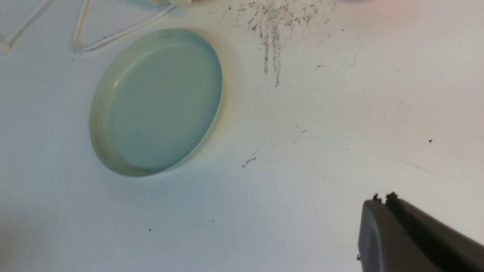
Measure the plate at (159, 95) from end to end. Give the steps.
Physical size: about 18.4 cm
Edges: (120, 174), (191, 31)
Apparent size = sqrt((191 - 120)^2 + (174 - 31)^2) = 160 px
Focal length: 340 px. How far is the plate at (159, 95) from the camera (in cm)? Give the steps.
Depth = focal length * physical size / apparent size = 340 * 18.4 / 160 = 39.1 cm
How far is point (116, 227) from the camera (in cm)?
38.6
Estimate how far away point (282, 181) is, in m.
0.32
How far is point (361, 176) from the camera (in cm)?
29.6
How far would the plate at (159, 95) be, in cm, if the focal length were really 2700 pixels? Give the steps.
Depth = focal length * physical size / apparent size = 2700 * 18.4 / 160 = 310.5 cm
